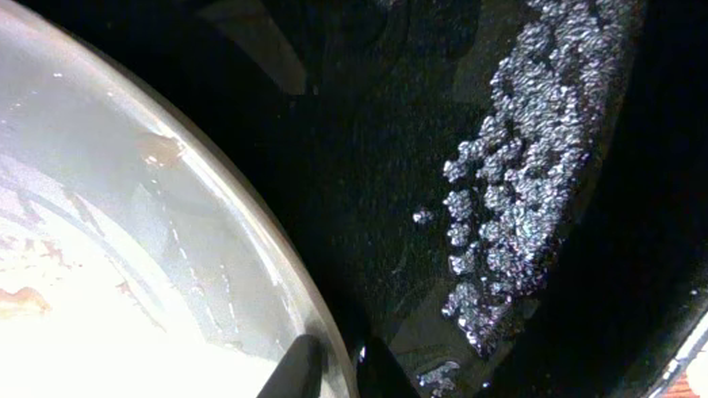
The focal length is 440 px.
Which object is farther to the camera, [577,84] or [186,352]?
[186,352]

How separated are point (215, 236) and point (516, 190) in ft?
0.191

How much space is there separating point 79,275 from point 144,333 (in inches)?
0.76

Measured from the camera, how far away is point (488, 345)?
0.317 ft

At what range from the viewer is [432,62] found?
73mm

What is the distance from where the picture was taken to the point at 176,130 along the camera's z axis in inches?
3.02

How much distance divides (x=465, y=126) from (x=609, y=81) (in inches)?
0.94

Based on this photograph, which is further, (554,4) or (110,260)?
(110,260)

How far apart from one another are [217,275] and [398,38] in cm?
5.8

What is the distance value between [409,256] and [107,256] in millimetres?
63

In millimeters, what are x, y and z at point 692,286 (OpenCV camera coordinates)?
(52, 13, 69)

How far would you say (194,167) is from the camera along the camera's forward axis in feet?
0.263

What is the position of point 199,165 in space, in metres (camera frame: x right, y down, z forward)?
(-0.028, -0.006, 0.080)

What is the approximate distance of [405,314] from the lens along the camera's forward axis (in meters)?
0.095

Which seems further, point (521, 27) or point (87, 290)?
point (87, 290)

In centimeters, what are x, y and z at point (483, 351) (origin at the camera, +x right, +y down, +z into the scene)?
(2.8, 3.3, 9.7)

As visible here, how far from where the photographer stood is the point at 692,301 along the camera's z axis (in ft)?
0.227

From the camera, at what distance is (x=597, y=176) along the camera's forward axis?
80mm

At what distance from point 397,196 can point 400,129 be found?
0.013 metres

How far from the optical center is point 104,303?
0.096 m

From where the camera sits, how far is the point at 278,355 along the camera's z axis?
10.0 centimetres
